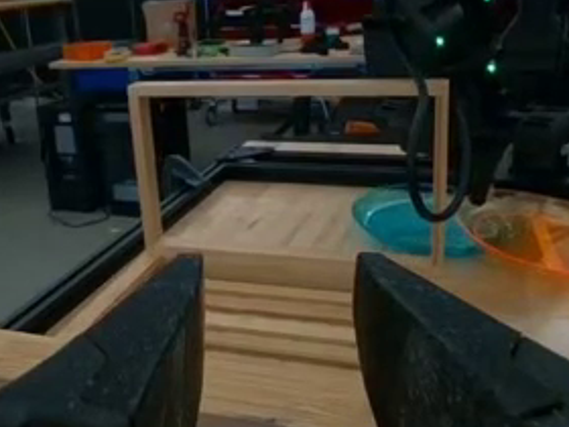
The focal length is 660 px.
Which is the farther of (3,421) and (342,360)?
(342,360)

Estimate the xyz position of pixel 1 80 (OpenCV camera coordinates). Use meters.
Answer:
(-2.010, -0.942, 4.463)

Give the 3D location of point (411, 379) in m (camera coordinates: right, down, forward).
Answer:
(0.016, 0.021, 0.085)

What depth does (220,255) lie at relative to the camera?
0.578m

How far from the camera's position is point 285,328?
48.3 centimetres

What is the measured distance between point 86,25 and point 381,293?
205.40 inches

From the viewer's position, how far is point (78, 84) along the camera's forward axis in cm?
347.1

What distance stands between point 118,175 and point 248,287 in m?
3.034

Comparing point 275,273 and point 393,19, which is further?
point 275,273

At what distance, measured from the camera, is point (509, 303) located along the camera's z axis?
1.687 ft

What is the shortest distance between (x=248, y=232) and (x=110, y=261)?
0.146 m

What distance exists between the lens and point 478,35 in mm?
529

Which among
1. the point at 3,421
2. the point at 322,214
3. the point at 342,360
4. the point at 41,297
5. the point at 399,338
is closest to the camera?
the point at 3,421

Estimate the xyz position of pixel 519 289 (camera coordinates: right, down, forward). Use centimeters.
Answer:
(18.2, 5.9, 53.5)

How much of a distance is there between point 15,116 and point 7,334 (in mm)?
5318

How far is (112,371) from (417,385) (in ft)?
0.125

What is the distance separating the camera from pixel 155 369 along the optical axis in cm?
6.8

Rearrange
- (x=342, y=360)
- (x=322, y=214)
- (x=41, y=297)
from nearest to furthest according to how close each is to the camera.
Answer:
(x=342, y=360), (x=41, y=297), (x=322, y=214)

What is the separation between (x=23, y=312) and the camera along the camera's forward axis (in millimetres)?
494

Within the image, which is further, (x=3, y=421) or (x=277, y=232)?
(x=277, y=232)

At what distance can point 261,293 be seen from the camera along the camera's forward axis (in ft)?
1.754

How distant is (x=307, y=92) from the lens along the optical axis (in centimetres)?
51.2

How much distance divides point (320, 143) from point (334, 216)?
270 millimetres
